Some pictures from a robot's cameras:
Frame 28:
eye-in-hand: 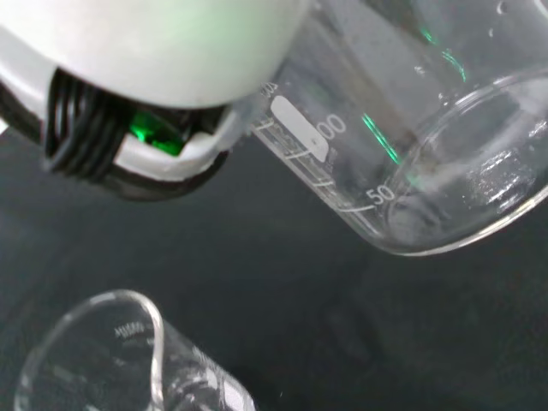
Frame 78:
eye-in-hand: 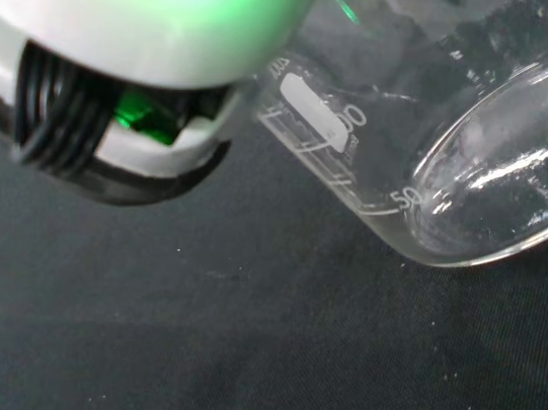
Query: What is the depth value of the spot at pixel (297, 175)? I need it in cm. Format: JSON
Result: {"value_cm": 21.7}
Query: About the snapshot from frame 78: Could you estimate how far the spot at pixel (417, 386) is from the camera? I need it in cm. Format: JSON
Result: {"value_cm": 13.3}
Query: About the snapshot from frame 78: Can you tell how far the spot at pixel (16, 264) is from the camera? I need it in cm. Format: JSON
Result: {"value_cm": 31.7}
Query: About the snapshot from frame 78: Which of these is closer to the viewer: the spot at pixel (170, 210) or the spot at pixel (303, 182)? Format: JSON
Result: {"value": "spot at pixel (303, 182)"}
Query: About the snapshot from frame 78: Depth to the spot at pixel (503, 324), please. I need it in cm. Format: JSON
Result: {"value_cm": 13.1}
